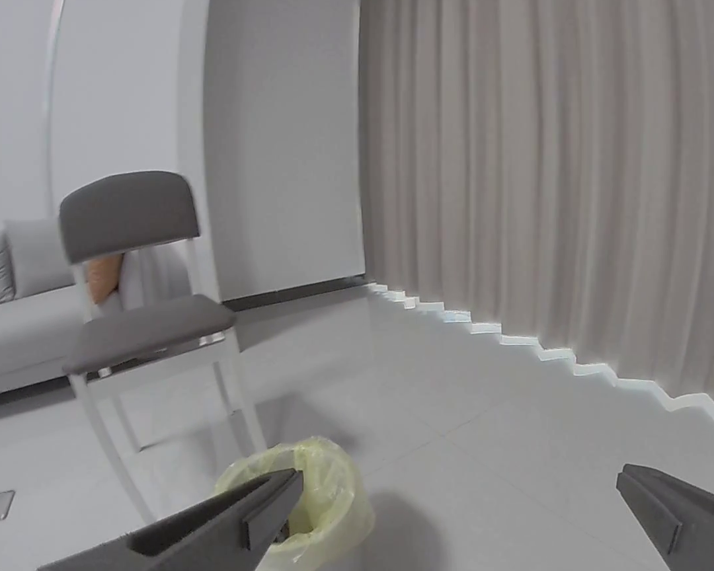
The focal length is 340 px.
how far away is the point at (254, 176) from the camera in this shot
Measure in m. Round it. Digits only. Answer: 2.2
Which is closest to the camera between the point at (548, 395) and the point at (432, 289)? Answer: point at (548, 395)
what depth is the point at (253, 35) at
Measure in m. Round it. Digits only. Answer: 2.0
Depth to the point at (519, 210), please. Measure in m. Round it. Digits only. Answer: 1.3
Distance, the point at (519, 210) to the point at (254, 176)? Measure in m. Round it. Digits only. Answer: 1.7
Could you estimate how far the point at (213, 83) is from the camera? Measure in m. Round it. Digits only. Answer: 2.0
